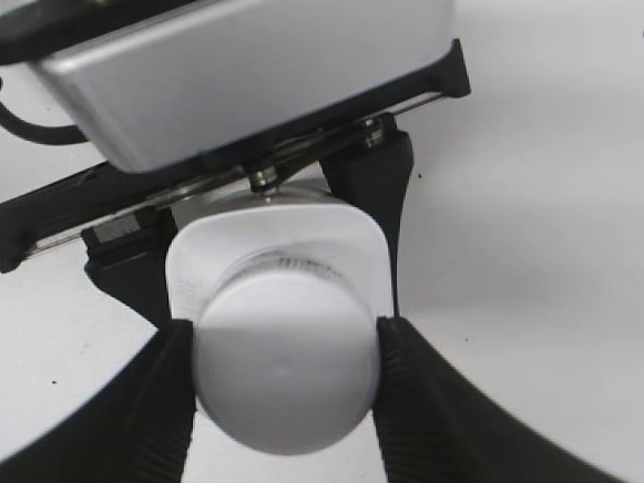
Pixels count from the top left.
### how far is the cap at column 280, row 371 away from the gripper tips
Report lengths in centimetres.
Approximately 1.3 cm

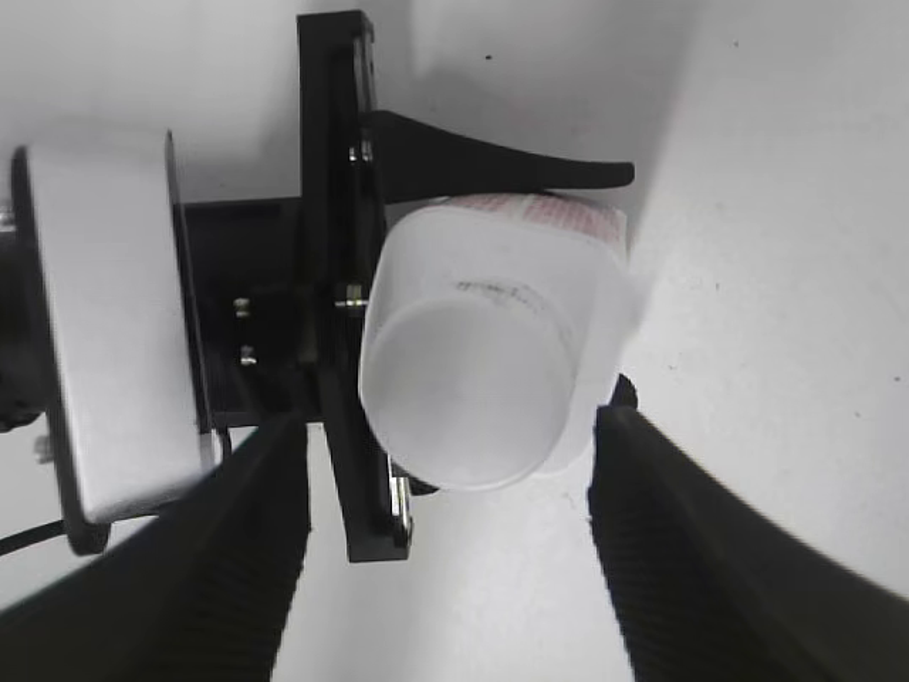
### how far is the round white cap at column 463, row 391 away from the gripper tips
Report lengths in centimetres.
Approximately 1.2 cm

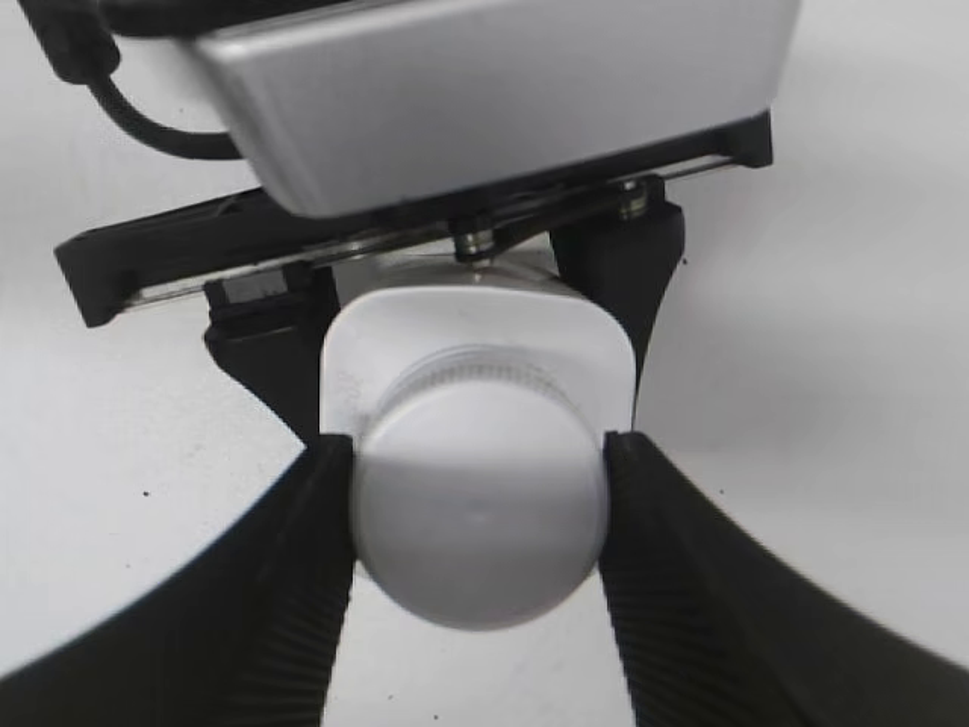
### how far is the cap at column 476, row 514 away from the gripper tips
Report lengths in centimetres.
Approximately 1.7 cm

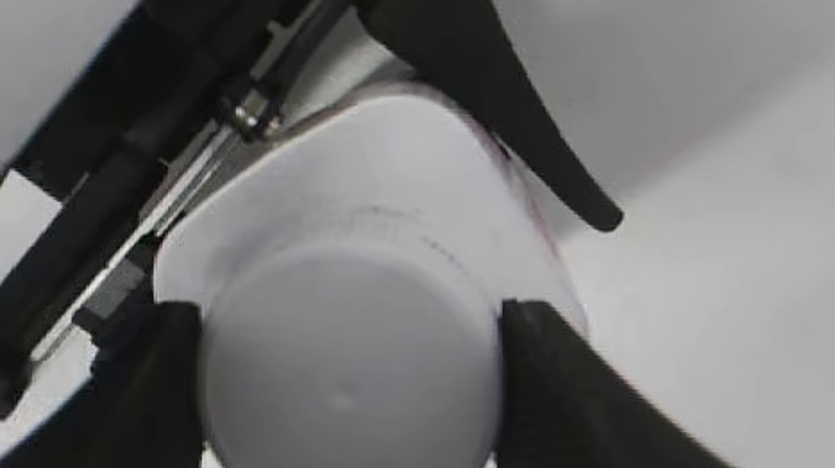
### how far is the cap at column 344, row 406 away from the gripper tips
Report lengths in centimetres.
Approximately 1.7 cm

